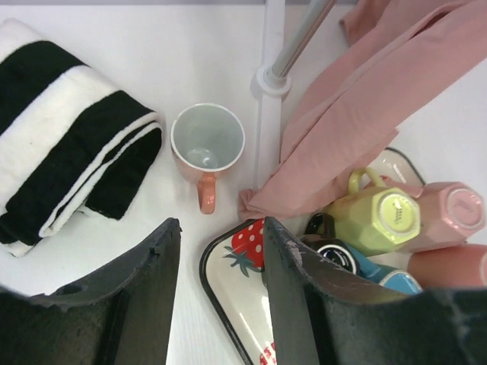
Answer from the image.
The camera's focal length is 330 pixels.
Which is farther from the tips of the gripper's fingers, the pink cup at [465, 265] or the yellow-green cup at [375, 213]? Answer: the pink cup
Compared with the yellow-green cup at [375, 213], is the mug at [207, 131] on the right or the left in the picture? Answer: left
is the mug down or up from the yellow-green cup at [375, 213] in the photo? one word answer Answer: up
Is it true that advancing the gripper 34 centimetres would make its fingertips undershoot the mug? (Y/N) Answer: N
